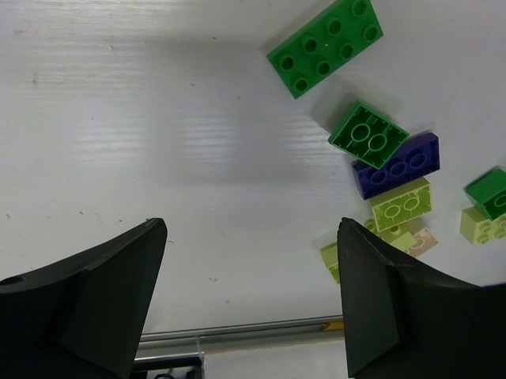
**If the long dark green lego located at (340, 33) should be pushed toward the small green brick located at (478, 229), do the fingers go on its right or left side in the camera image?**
Left

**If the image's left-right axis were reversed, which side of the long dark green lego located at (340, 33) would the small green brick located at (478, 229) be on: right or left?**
Left

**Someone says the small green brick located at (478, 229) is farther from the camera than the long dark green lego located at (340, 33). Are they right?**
Yes

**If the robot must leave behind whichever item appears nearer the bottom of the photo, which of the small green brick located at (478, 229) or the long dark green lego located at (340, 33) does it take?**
The long dark green lego

